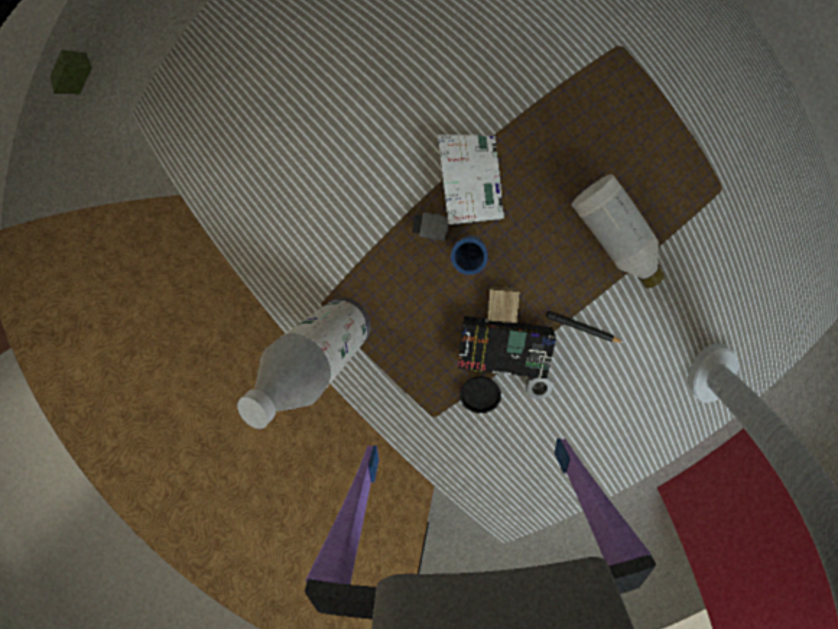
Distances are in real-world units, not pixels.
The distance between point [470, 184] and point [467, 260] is 8.5 cm.
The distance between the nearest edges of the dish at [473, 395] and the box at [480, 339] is 2.2 cm.
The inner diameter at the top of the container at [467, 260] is 2.9 cm.
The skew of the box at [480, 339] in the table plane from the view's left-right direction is 3 degrees.
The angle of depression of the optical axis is 69 degrees.
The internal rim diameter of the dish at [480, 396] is 4.9 cm.
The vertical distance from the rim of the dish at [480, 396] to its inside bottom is 0.7 cm.
